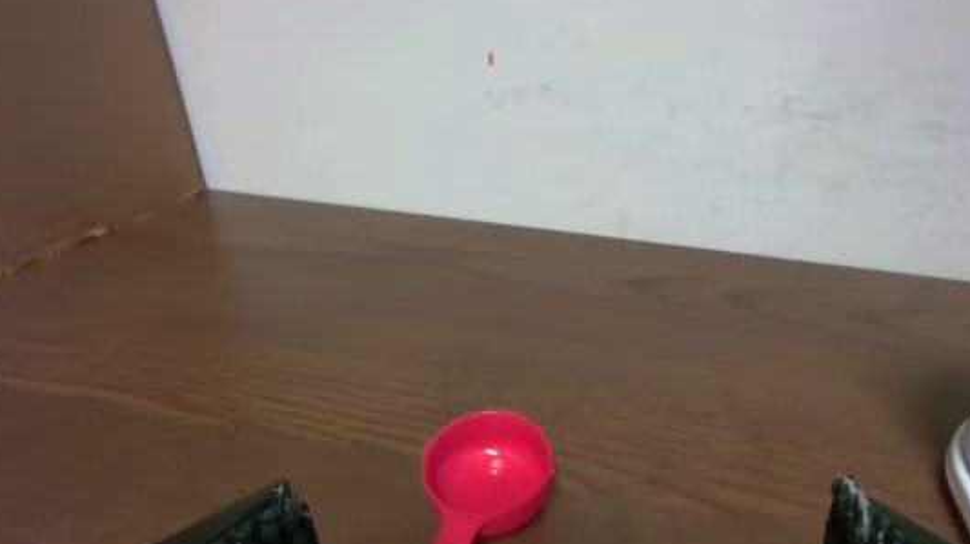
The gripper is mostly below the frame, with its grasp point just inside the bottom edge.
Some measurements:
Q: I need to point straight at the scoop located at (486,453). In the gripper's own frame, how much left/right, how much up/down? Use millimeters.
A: Left 46 millimeters, down 134 millimeters
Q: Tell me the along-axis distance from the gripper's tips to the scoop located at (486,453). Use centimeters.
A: 18.3 centimeters
